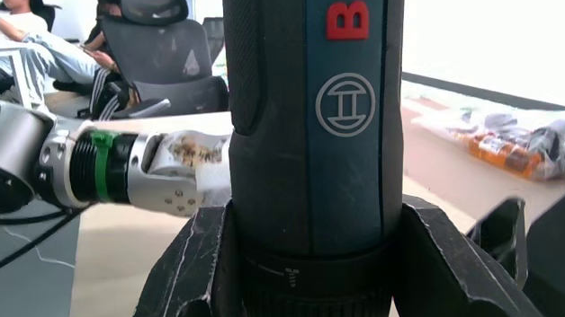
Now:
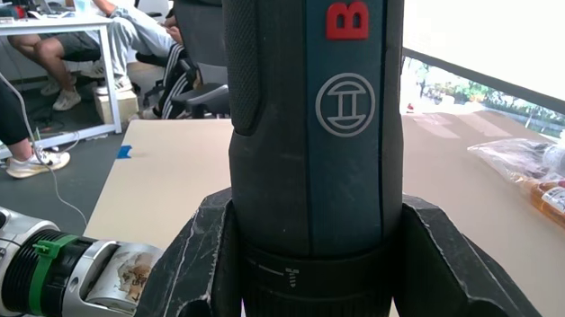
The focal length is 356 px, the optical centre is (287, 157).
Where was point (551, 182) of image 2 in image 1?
[483, 134]
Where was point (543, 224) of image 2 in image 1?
[484, 166]
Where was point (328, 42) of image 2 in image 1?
on the gripper
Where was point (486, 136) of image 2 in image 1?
[422, 113]
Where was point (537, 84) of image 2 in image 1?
[451, 74]
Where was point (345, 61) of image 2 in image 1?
on the gripper
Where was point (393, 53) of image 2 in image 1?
on the gripper
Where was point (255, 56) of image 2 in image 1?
on the gripper
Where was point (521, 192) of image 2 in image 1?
[461, 147]
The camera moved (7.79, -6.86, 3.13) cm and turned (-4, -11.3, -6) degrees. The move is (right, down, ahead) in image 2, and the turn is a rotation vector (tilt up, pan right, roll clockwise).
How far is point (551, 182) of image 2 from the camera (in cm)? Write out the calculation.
In image 1: (483, 134)
Lens distortion: small
With the camera's turn undone = (483, 134) rotated by (4, 11.3, 6) degrees = (592, 132)
Shift in y = 132 - 182 = -50 px
Pixels from centre = 132 - 157 = -25 px
Depth = (focal length * move down - pixels from centre * move ahead) / shift = (356 * (-6.86) - (-25) * 3.13) / (-50) = (-2442.16 - (-78.25)) / (-50) = -2363.91 / (-50) = 47.3 cm
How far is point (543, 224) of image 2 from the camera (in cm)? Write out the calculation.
In image 1: (484, 166)
Lens distortion: small
With the camera's turn undone = (484, 166) rotated by (4, 11.3, 6) degrees = (587, 168)
Shift in y = 168 - 224 = -56 px
Pixels from centre = 168 - 157 = 11 px
Depth = (focal length * move down - pixels from centre * move ahead) / shift = (356 * (-6.86) - 11 * 3.13) / (-56) = (-2442.16 - 34.43) / (-56) = -2476.59 / (-56) = 44.2 cm
